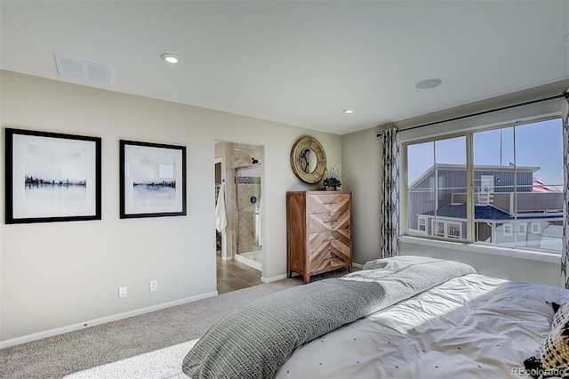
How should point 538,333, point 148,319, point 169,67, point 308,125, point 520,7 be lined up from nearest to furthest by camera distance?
point 538,333
point 520,7
point 169,67
point 148,319
point 308,125

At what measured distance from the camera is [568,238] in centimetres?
261

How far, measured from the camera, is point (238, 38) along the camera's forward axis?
1954mm

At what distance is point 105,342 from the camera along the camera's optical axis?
2412 mm

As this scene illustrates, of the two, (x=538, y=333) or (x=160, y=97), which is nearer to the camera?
(x=538, y=333)

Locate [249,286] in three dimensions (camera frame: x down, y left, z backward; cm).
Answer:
(137, 50, -387)

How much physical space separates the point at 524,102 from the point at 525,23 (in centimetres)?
149

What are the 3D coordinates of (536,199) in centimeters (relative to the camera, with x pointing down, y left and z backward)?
(11, -273, -297)

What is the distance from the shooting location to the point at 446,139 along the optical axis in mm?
3721

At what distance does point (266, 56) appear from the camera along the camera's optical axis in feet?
7.24

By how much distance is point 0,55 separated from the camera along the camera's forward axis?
2.15m

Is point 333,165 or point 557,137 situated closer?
point 557,137

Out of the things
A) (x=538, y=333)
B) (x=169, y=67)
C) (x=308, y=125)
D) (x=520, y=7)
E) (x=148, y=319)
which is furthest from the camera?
(x=308, y=125)

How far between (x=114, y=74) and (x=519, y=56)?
3490 mm

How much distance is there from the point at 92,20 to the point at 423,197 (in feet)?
13.5

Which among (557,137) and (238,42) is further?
(557,137)

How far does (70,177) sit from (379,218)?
13.2 feet

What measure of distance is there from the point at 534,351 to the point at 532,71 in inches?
103

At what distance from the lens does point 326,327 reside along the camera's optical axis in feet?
4.14

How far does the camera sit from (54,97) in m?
2.58

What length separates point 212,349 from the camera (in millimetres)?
1252

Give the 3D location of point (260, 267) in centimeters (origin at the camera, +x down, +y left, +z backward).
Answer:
(137, 43, -484)

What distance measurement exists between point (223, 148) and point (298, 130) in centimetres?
168
